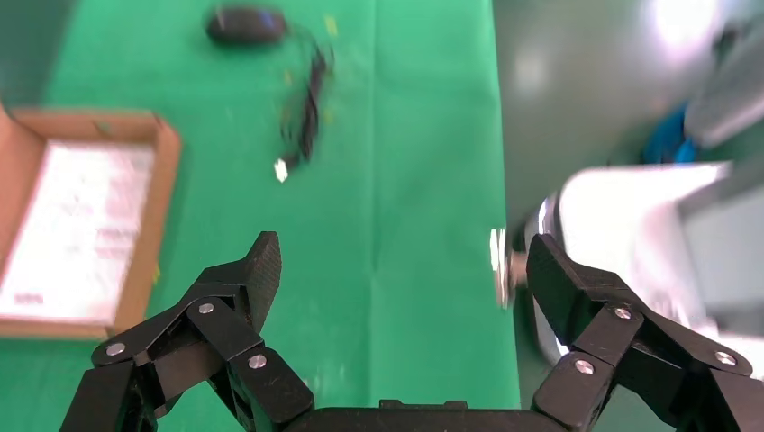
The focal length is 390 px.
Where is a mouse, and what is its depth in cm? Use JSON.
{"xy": [242, 24], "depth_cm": 50.3}
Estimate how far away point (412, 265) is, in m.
0.426
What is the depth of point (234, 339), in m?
0.094
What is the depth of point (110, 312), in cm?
40.8
